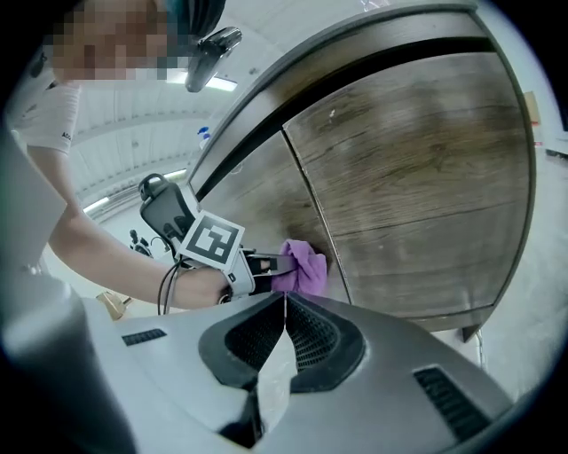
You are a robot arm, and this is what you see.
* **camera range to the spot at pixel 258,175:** 24.2 cm
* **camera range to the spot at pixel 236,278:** 15.3 cm
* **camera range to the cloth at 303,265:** 23.7 cm
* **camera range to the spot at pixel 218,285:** 15.6 cm
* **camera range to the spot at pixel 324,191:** 19.7 cm
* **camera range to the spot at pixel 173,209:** 82.8 cm
